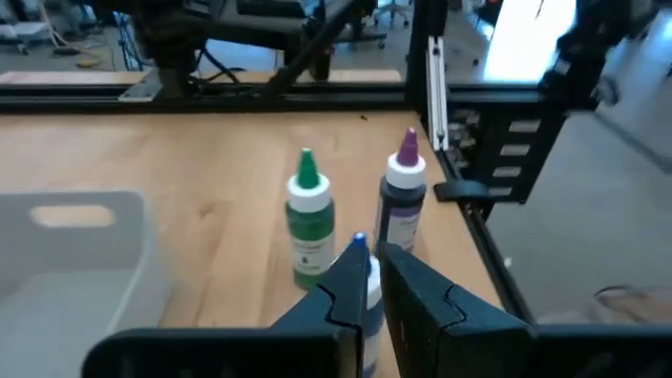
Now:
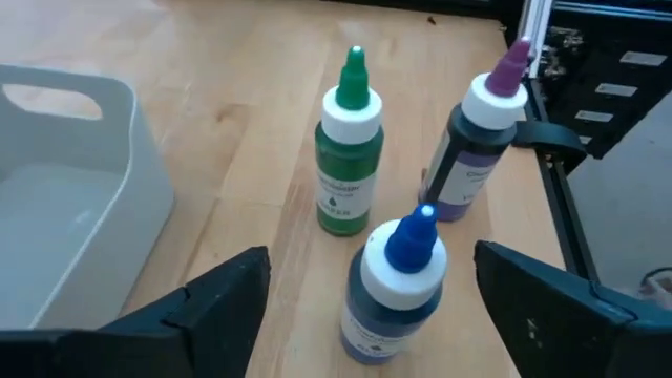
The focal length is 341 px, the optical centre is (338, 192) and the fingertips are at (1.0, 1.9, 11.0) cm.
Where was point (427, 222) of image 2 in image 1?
[360, 243]
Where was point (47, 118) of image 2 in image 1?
[64, 230]
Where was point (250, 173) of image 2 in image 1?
[234, 253]
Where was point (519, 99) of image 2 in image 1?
[420, 166]
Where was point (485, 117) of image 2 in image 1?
[401, 181]
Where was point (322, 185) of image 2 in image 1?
[295, 248]
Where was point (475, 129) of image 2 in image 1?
[397, 191]
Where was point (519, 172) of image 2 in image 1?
[447, 221]
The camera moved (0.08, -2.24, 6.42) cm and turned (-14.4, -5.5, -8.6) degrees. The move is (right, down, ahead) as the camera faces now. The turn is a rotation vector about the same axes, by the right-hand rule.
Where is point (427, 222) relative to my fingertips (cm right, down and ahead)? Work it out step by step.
In image 1: (360, 243)
Lens distortion: small
With the camera's turn undone = (360, 243) rotated by (14.4, 5.5, 8.6) degrees = (391, 162)
Disparity in y = 162 - 222 = -60 px
Pixels from centre = 162 - 192 = -30 px
Depth = (focal length * move down - pixels from centre * move ahead) / disparity = (341 * (-2.24) - (-30) * 6.42) / (-60) = (-763.84 - (-192.6)) / (-60) = -571.24 / (-60) = 9.5 cm
Right of the camera = (x - centre x) * depth / focal length = (427 - 338) * 9.5 / 341 = 2.5 cm
Down from the camera = (y - centre y) * depth / focal length = (222 - 192) * 9.5 / 341 = 0.8 cm
Offset = (right, down, depth) - fingertips = (2.5, 0.8, 9.5) - (1.0, 1.9, 11.0) = (1.5, -1.1, -1.5) cm
Between the fingers? maybe
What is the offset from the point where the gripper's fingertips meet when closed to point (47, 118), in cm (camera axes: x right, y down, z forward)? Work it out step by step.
In image 1: (64, 230)
Lens distortion: small
With the camera's turn undone = (64, 230) rotated by (14.4, 5.5, 8.6) degrees = (114, 107)
Disparity in x = 114 - 47 = 67 px
Pixels from centre = 114 - 338 = -224 px
Depth = (focal length * move right - pixels from centre * move ahead) / disparity = (341 * 0.08 - (-224) * 6.42) / 67 = (27.28 - (-1438.08)) / 67 = 1465.36 / 67 = 21.9 cm
Right of the camera: about -18.9 cm
Down from the camera: about -4.9 cm
Offset = (right, down, depth) - fingertips = (-18.9, -4.9, 21.9) - (1.0, 1.9, 11.0) = (-19.9, -6.8, 10.9) cm
Between the fingers? no
